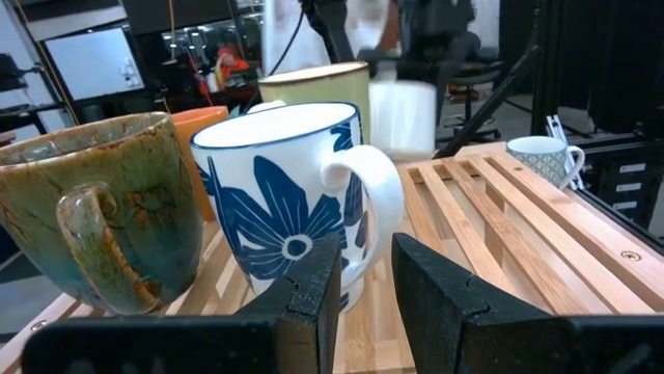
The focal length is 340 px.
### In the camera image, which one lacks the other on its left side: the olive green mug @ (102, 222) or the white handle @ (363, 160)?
The olive green mug.

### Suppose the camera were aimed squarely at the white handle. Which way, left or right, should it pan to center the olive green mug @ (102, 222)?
Left.

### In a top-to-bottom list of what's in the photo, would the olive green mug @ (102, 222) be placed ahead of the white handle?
No.

